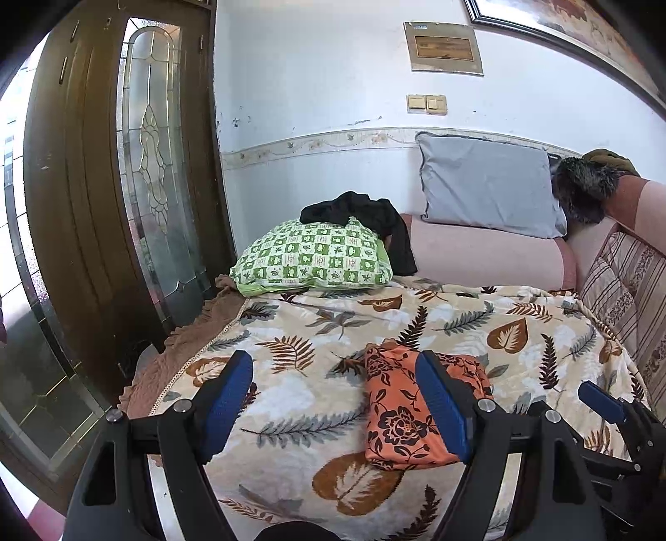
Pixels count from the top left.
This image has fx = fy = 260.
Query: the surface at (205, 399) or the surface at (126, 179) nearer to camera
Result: the surface at (205, 399)
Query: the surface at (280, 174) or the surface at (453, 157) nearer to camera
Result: the surface at (453, 157)
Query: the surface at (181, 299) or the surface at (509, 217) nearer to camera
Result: the surface at (509, 217)
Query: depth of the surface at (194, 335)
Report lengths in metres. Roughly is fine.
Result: 0.64m
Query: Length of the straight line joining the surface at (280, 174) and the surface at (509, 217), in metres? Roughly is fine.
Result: 1.06m
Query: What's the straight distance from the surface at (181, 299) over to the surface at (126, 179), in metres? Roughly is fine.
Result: 0.60m
